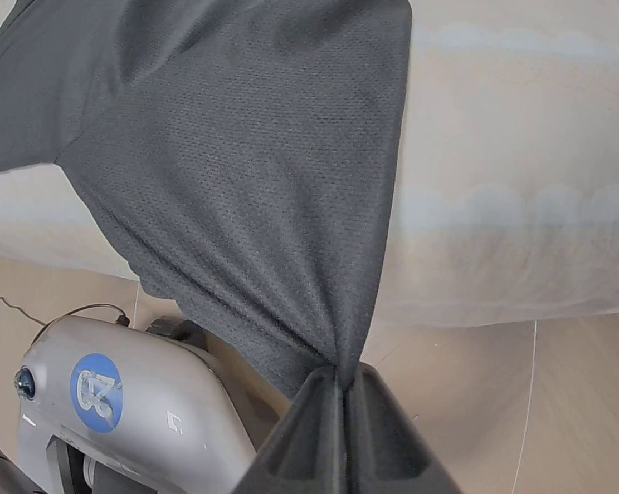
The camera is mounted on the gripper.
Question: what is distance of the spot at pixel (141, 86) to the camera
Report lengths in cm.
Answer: 11.6 cm

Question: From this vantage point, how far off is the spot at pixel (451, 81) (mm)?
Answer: 93 mm

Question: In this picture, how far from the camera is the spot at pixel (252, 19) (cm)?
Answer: 10.4 cm

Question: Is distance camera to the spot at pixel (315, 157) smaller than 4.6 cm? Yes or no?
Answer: no

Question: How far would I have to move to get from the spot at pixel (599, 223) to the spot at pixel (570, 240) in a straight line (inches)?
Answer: 0.6 in

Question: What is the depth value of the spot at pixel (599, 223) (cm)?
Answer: 8.1 cm

